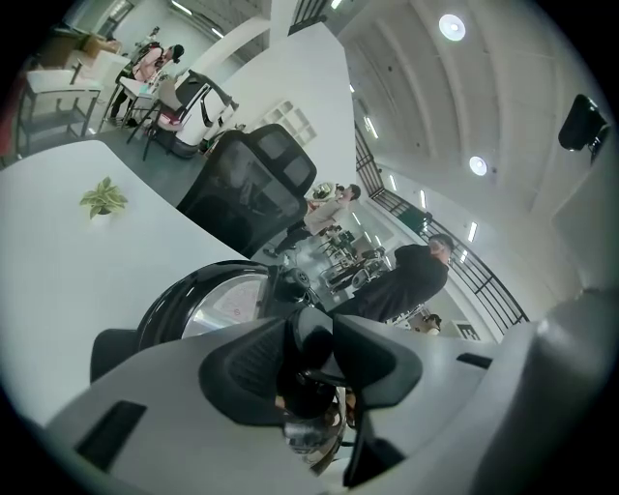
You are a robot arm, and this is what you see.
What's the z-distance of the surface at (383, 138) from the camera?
Looks like 5.27 m.
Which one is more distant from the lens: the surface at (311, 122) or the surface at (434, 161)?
My answer is the surface at (434, 161).
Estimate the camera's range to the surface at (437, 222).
It's about 4.71 m away.
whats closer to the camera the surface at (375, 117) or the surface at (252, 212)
The surface at (252, 212), by the look of it.
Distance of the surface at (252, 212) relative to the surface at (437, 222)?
Roughly 6.81 m in a straight line.
